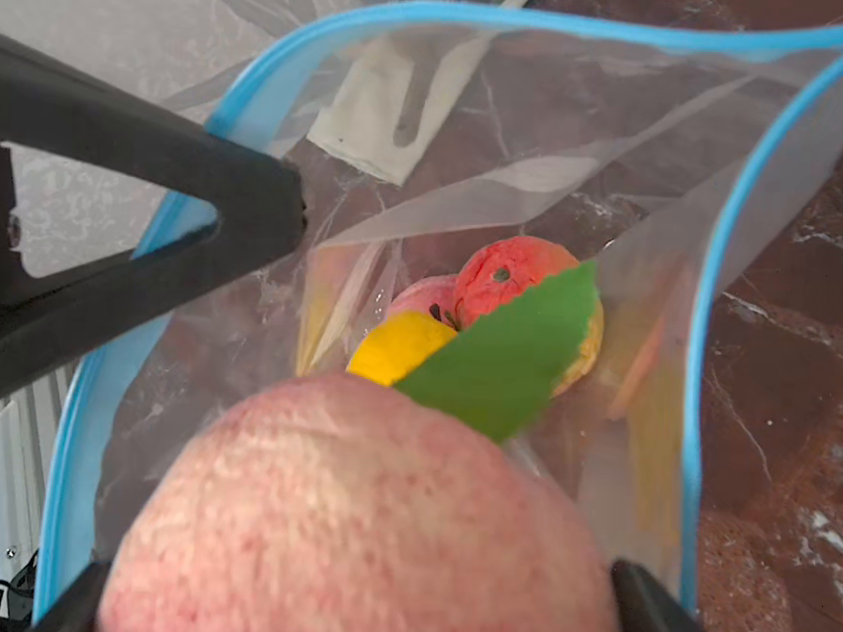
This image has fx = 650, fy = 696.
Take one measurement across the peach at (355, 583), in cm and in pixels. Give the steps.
Real size ≈ 6.2 cm
Edges: (108, 583), (608, 583)
Size in pixels = 608 − 108 = 500 px
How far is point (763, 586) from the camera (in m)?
0.281
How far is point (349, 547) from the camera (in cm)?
7.2
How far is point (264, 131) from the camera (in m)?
0.122
